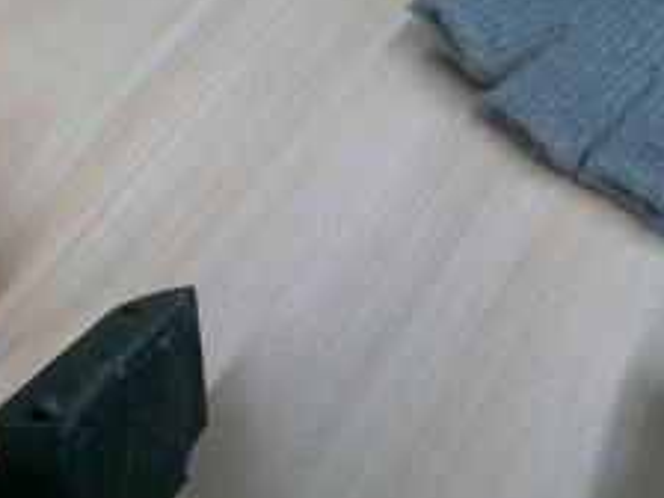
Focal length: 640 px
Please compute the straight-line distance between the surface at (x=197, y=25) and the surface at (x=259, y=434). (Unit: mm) 96 mm.
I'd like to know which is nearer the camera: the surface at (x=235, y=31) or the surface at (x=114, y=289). The surface at (x=114, y=289).
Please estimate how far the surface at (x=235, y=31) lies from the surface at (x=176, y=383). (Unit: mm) 96 mm.
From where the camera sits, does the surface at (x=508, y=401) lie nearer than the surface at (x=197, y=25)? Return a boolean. True
